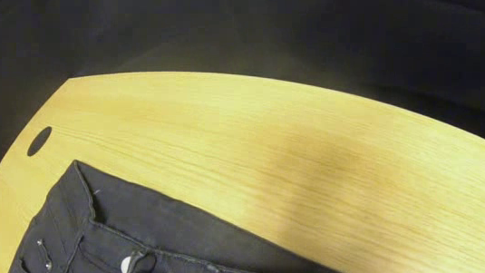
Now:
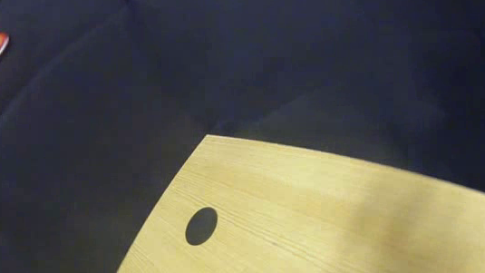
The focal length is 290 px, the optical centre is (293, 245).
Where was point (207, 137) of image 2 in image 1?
[69, 80]
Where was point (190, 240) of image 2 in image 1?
[29, 153]
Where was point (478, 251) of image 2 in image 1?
[213, 113]
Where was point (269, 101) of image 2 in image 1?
[128, 49]
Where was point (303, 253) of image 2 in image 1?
[90, 140]
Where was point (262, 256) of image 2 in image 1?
[66, 150]
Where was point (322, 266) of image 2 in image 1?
[98, 146]
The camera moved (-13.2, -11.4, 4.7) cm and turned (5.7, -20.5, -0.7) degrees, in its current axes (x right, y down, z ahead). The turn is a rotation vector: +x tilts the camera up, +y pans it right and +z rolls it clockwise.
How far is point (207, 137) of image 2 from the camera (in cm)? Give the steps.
Match in image 1: (69, 80)
Lens distortion: too large to triangulate
Estimated depth ≈ 47.8 cm
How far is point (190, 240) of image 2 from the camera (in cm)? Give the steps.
Match in image 1: (29, 153)
Lens distortion: too large to triangulate
Estimated depth ≈ 35.9 cm
